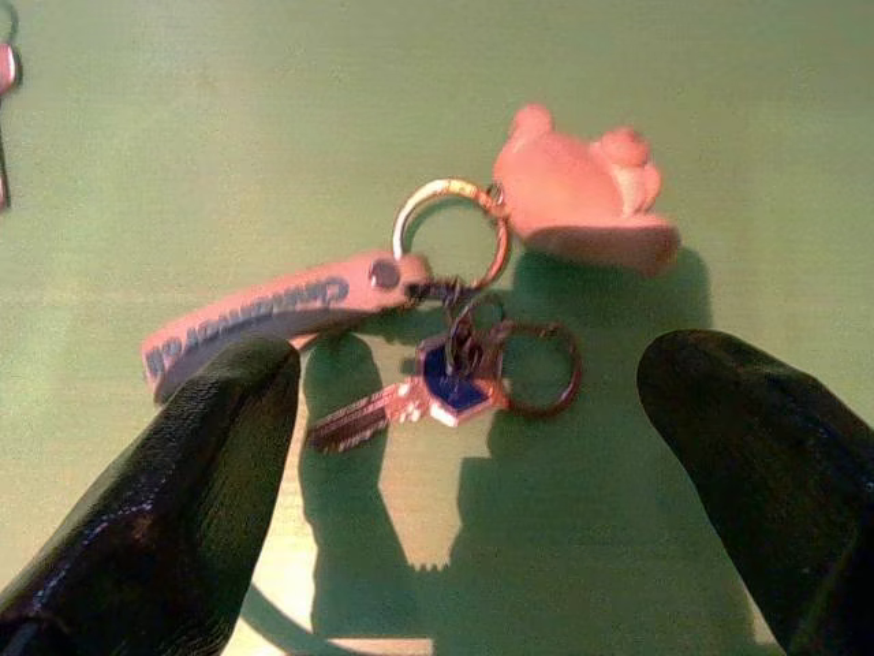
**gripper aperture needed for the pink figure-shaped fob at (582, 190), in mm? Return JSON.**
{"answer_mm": 33}

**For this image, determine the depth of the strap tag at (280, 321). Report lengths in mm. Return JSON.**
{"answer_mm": 111}

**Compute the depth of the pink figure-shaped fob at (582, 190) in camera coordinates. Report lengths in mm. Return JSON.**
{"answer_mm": 109}

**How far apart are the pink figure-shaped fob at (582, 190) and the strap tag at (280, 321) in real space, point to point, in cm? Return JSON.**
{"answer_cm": 6.6}

